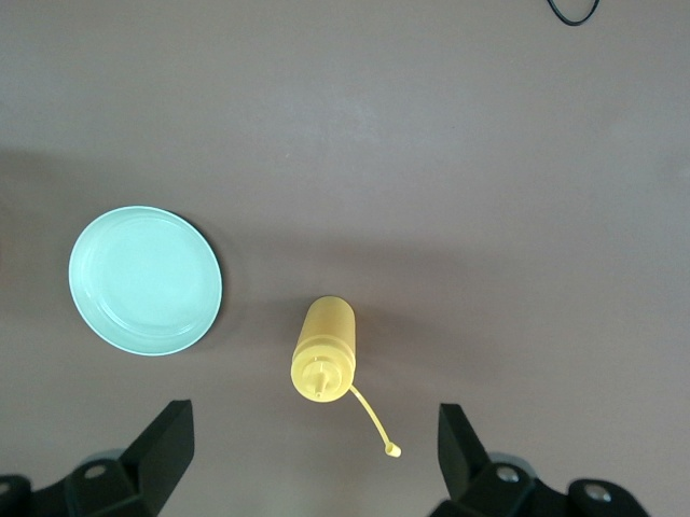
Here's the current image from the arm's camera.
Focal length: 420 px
**Question:** how wide the mint green plate is (mm)? Just the number.
**Answer:** 197

**Question:** When you look at this photo, can you tell me which of the two, the yellow bottle or the mint green plate, is positioned farther away from the camera that took it?
**Answer:** mint green plate

